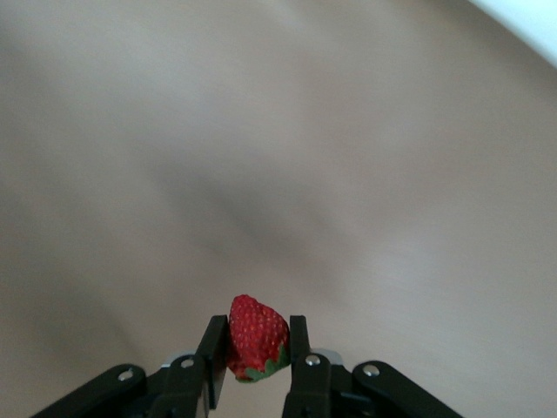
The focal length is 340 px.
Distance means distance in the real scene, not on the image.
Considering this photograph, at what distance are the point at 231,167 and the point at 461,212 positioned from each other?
188 millimetres

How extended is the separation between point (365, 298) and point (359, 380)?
6.54 inches

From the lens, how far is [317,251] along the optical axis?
27.2 centimetres

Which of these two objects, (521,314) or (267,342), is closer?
(267,342)

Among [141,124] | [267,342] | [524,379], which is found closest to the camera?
[267,342]

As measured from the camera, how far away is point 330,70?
28.0 cm

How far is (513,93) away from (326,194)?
0.164m

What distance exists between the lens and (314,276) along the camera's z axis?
0.271 metres

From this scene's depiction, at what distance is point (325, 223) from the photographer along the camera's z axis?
27.3 centimetres

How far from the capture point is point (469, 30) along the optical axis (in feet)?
0.873

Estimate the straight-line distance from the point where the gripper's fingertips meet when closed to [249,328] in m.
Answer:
0.026

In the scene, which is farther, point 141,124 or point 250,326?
point 141,124

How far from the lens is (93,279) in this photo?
0.294m

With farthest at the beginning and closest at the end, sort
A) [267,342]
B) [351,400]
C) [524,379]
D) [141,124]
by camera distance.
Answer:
[141,124], [524,379], [267,342], [351,400]

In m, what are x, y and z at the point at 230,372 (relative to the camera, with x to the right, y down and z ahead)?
(-0.041, 0.133, 0.274)

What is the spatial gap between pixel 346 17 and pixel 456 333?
0.879ft

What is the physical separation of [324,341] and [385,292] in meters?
0.063

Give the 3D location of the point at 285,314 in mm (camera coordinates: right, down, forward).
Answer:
(3, 84, 272)

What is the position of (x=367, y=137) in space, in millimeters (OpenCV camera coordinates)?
(70, -59, 272)

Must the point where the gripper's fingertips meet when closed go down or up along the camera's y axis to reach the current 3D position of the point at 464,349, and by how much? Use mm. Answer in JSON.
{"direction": "down", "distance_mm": 46}

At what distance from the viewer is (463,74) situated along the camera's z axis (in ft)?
0.869

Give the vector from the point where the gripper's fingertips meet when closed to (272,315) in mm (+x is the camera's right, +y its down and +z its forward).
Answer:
(7, -14, -18)

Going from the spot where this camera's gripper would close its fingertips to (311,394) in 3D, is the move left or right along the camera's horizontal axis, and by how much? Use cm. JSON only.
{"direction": "right", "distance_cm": 1.9}

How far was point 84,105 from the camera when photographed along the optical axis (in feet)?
1.011

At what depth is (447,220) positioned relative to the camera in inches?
10.26

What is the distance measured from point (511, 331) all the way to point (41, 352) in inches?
15.29

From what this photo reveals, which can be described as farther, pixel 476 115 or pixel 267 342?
pixel 476 115
